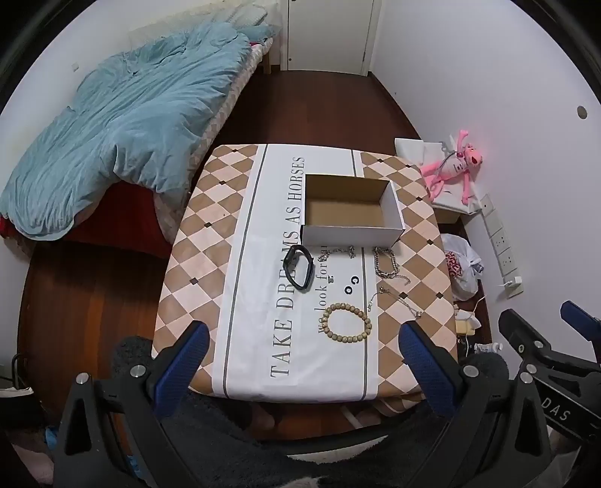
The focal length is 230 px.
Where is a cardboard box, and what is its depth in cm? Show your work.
Location: (345, 210)
Edges: (301, 209), (401, 212)
Size in the image = √((401 − 301)² + (212 − 209)²) = 100 px
True size ≈ 19.7 cm
Depth = focal length × true size / size in the image = 230 × 19.7 / 100 = 45.3 cm
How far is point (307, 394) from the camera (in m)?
0.317
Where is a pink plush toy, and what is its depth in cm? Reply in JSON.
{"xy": [466, 158], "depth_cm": 74.7}
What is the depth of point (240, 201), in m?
0.474
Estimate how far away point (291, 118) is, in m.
1.384
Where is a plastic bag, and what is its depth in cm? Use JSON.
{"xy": [464, 265], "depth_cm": 71.7}
